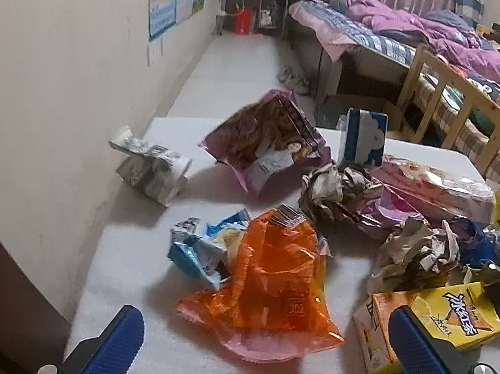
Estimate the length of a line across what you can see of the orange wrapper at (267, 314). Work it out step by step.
Actual span ≈ 10.3 cm
Endpoints: (233, 353), (327, 249)
Apparent span = √((327 − 233)² + (353 − 249)²) = 140 px
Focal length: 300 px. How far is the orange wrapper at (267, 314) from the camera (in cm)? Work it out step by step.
Depth = focal length × actual span / apparent span = 300 × 10.3 / 140 = 22.1 cm
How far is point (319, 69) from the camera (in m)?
1.361
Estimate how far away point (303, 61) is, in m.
1.808
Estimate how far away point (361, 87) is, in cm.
108.6
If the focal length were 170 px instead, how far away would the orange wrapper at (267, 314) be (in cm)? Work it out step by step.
Depth = focal length × actual span / apparent span = 170 × 10.3 / 140 = 12.5 cm
